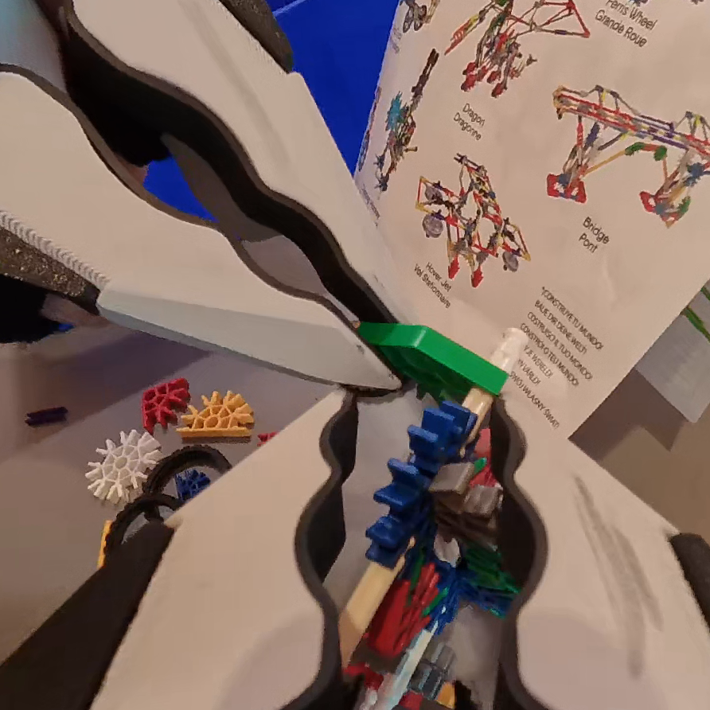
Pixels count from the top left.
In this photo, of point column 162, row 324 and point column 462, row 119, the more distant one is point column 462, row 119.
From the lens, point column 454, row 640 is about 21.7 cm away.
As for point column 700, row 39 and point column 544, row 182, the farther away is point column 544, row 182.
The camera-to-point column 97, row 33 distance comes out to 13.6 cm.
